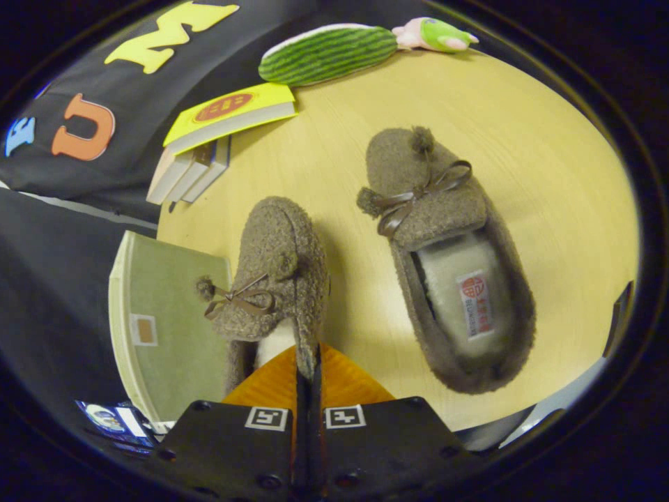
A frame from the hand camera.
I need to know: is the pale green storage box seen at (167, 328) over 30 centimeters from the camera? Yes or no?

no

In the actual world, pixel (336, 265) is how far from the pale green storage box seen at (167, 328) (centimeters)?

about 21.5 centimeters

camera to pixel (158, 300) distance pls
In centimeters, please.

about 20.0 centimeters

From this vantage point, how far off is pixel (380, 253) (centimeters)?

about 22.6 centimeters

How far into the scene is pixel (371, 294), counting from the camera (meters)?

about 0.225 meters

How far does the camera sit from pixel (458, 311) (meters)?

about 0.167 meters

